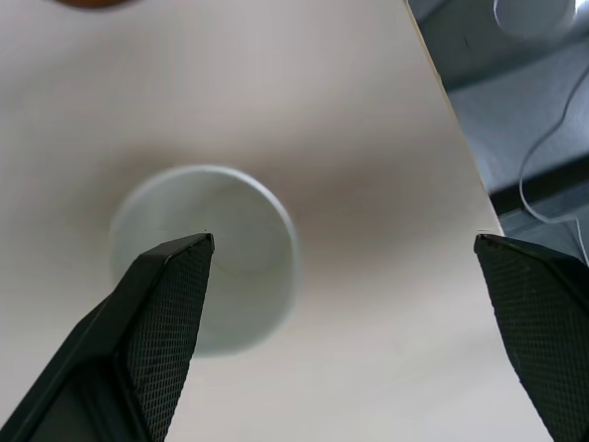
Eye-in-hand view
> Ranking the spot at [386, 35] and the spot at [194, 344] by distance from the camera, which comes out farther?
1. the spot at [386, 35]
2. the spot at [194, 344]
1
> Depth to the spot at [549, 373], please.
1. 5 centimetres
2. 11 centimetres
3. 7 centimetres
3
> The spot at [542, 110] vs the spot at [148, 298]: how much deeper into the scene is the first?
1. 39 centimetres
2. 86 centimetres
2
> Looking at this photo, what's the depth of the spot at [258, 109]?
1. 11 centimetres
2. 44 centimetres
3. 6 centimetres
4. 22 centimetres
4
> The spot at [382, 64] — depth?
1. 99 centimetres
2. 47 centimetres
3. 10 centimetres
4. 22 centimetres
4
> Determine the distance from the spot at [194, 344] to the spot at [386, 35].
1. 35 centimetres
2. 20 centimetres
2
